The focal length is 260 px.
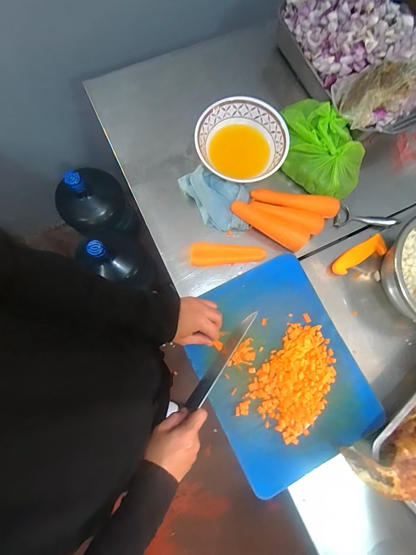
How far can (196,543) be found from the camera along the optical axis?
3.837 ft

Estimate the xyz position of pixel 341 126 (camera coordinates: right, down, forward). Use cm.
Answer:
(28.7, -32.5, 55.2)

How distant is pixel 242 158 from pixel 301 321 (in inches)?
16.14

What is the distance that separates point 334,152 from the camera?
1.794 feet

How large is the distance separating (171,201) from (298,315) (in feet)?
1.27

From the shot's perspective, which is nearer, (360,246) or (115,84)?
(360,246)

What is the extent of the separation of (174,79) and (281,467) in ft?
2.99

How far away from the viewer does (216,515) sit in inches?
46.52

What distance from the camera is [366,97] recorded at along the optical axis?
1.695ft

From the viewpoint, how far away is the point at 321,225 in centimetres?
55.7

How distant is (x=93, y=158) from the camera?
46.62 inches

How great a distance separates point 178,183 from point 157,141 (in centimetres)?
14.1

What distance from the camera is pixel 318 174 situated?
1.836ft

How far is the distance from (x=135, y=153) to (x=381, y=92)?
54.6 cm

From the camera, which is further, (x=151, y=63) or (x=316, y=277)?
(x=151, y=63)

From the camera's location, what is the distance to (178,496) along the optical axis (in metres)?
1.20

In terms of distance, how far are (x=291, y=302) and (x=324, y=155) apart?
1.062 ft

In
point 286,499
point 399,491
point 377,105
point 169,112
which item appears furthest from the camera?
point 286,499

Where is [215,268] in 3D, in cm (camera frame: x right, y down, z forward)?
(2.0, -1.9, 57.3)

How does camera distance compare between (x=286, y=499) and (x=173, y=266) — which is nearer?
(x=173, y=266)

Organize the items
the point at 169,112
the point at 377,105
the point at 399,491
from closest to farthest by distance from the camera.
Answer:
the point at 399,491 < the point at 377,105 < the point at 169,112

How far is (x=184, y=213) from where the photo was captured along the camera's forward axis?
0.61 metres

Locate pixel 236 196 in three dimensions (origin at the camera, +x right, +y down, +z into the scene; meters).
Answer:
(0.065, -0.179, 0.579)
